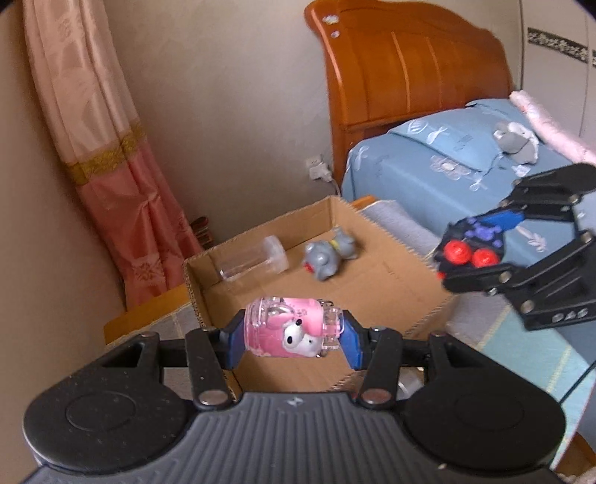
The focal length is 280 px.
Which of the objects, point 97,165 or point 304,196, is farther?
point 304,196

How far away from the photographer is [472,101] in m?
1.129

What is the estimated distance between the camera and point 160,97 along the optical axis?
0.728 m

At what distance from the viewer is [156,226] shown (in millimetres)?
653

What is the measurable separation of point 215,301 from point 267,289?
7.4 cm

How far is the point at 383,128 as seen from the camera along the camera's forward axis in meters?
1.003

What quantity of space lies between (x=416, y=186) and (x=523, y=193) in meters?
0.647

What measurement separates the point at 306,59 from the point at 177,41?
1.604 ft

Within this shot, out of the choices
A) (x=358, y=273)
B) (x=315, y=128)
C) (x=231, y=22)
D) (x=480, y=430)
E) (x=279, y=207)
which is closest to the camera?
(x=480, y=430)

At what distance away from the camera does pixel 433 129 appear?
0.866m

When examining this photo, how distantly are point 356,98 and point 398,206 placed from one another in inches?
23.70

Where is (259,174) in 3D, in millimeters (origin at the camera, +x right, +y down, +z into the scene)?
(-148, -304, 1083)

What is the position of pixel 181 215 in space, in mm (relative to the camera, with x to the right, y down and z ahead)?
(-351, -105, 796)

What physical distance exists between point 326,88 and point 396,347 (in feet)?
3.751

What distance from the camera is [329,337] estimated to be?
0.127 metres

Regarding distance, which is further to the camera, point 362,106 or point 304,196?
point 304,196

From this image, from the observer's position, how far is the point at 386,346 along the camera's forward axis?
87 millimetres

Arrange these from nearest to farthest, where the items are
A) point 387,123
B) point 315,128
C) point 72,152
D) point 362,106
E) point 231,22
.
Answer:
point 72,152
point 231,22
point 362,106
point 387,123
point 315,128

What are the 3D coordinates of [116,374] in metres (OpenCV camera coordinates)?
(-0.050, 0.035, 0.060)

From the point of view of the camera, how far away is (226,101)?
2.785 ft

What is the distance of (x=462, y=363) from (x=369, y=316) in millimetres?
247

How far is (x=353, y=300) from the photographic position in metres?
0.338
